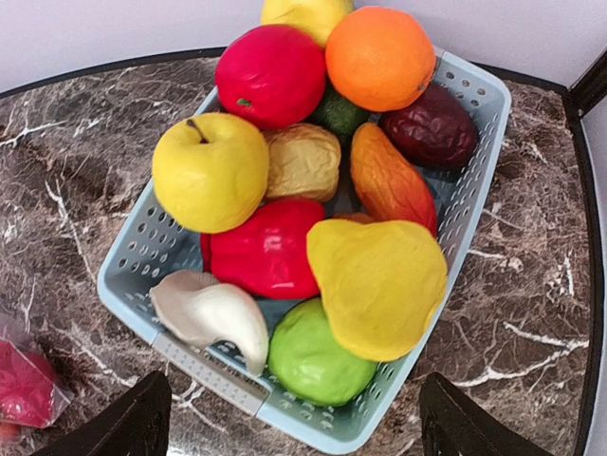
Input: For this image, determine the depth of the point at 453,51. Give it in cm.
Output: 31.9
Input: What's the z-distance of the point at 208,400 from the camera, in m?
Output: 0.253
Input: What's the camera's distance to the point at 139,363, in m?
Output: 0.266
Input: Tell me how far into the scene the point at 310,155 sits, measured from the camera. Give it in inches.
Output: 8.8
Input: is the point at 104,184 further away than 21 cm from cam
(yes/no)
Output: yes
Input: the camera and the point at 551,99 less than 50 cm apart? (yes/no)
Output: yes
